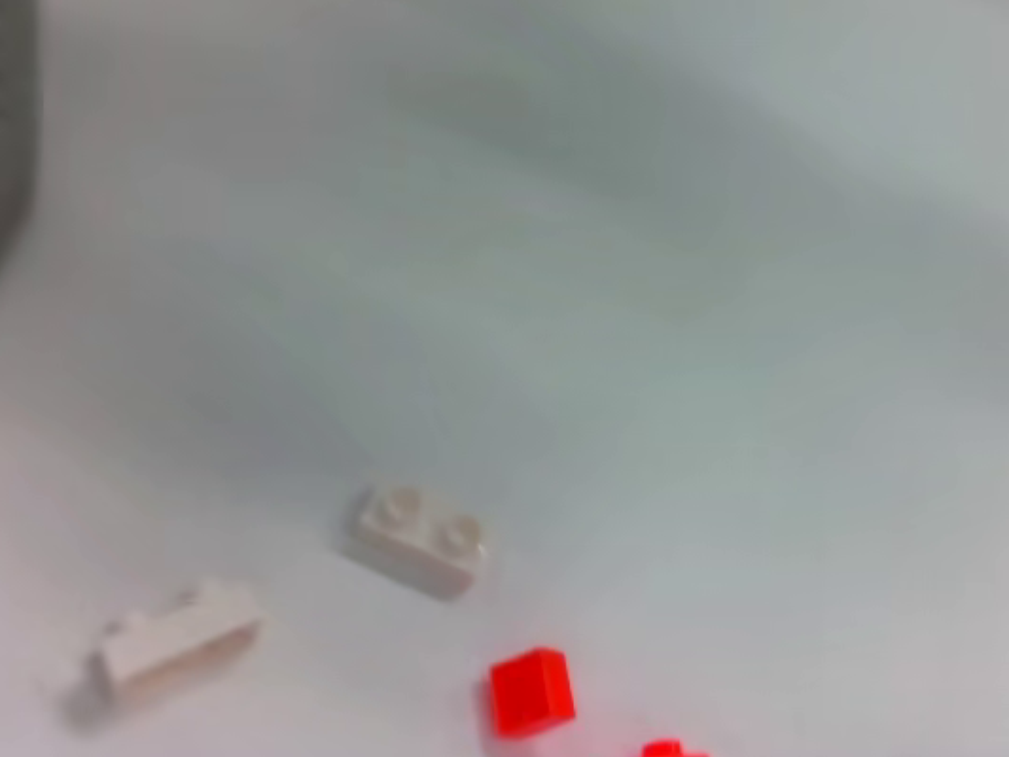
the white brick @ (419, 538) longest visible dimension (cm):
4
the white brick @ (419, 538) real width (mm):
22
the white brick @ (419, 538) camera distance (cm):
28
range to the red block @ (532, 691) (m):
0.26
